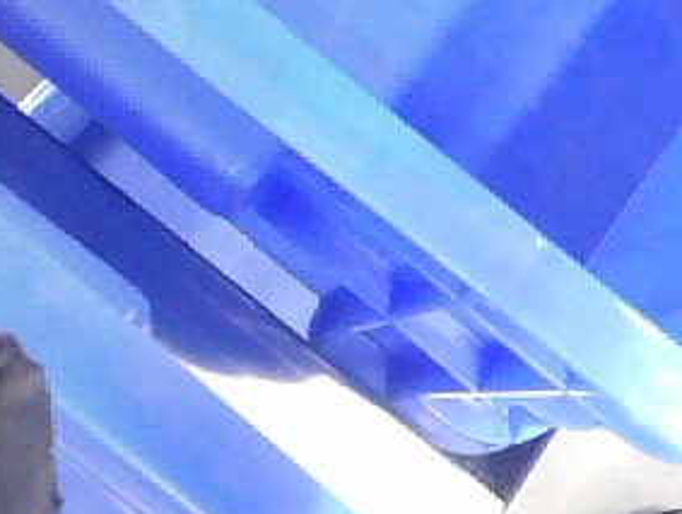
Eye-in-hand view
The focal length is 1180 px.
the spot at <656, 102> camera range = 37.4 cm
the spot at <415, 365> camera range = 29.1 cm
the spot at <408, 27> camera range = 36.2 cm
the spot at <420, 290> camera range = 21.1 cm
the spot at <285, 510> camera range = 17.6 cm
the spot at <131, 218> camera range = 32.4 cm
